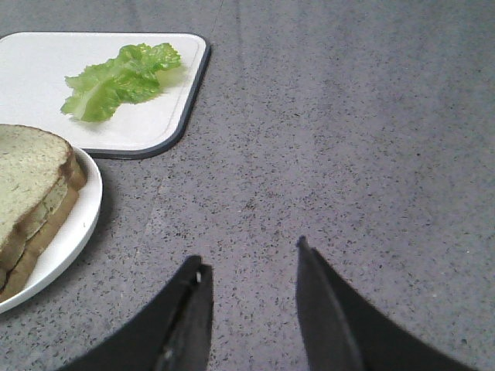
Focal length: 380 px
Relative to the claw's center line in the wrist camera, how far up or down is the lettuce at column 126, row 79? 22 millimetres up.
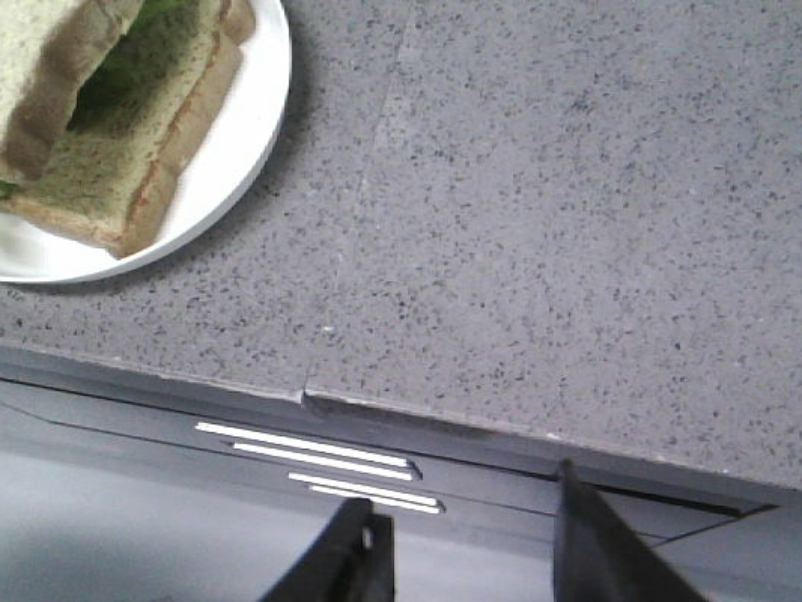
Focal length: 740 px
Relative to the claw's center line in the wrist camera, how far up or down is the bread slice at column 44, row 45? 77 millimetres up.
